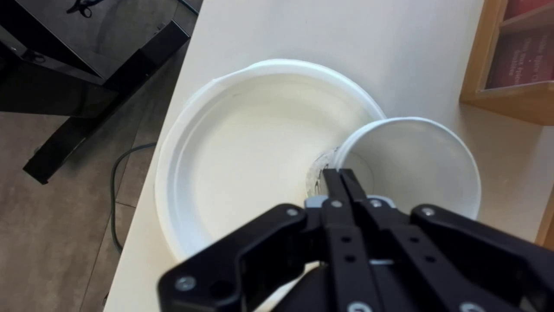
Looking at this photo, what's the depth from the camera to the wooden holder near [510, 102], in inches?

roughly 10.9 inches

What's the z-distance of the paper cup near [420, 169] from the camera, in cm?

roughly 21.3 centimeters

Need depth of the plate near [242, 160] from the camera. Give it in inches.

roughly 11.4 inches

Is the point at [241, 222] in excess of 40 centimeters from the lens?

no

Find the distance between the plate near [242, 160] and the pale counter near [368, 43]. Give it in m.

roughly 0.163 meters

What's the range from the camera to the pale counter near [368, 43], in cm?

roughly 30.3 centimeters

